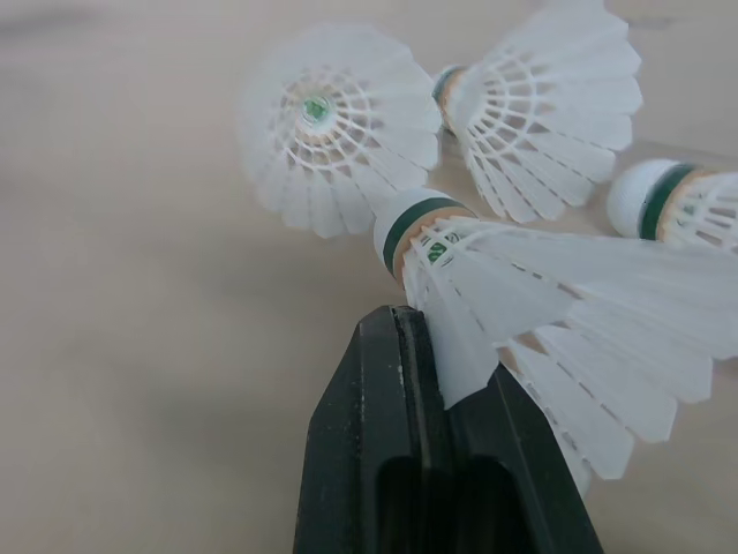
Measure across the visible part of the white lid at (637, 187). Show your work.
Actual size ≈ 2.4 cm
Endpoints: (615, 228), (653, 160)
Size in pixels = √((653 − 615)² + (228 − 160)²) = 78 px
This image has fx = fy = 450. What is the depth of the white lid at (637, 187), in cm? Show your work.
Depth = focal length × actual size / size in pixels = 450 × 2.4 / 78 = 13.8 cm
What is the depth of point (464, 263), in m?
0.087
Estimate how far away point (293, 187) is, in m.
0.156
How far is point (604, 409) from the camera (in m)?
0.090
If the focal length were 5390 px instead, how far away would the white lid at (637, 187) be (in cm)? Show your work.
Depth = focal length × actual size / size in pixels = 5390 × 2.4 / 78 = 165.8 cm
